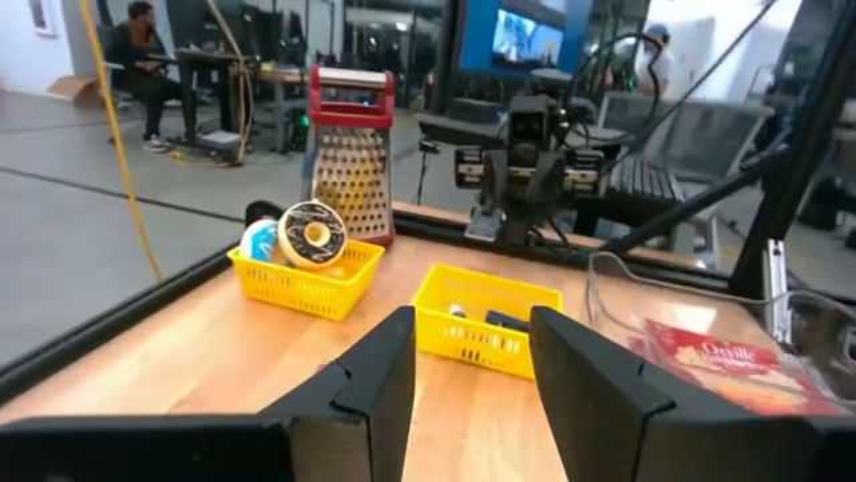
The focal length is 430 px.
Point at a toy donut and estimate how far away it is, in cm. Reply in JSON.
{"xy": [313, 236], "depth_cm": 51.8}
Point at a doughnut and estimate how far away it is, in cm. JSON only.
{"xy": [257, 248], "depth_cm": 48.7}
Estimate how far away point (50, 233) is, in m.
2.369
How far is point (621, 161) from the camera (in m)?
1.130
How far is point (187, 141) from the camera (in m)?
4.212
